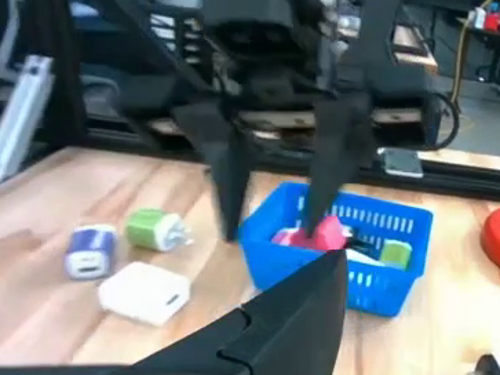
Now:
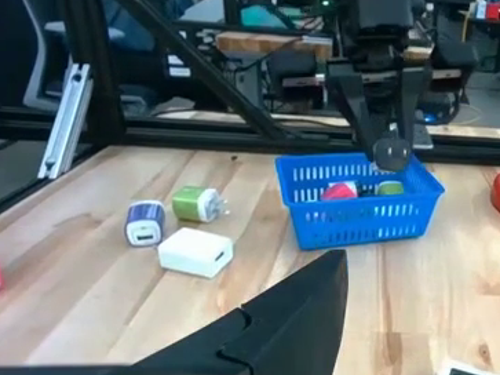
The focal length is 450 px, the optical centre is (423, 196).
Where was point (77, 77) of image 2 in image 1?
[34, 71]
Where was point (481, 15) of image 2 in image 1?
[479, 25]
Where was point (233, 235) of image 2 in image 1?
[192, 271]
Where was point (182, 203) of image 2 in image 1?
[137, 229]
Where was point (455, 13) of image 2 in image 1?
[453, 19]
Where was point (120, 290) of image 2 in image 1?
[48, 337]
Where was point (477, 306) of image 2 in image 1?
out of view
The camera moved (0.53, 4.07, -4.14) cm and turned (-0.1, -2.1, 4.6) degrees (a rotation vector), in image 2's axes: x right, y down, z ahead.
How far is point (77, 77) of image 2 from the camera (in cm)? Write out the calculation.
In image 1: (34, 71)
Lens distortion: too large to triangulate
Depth by eye ≈ 55.4 cm
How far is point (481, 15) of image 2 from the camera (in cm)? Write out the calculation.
In image 1: (479, 25)
Lens distortion: small
Corrected for the turn = (479, 25) rotated by (0.1, 2.1, -4.6) degrees = (482, 19)
Disparity in y = 19 − 15 = 4 px, too small to triangulate
Depth by eye ≈ 370.5 cm
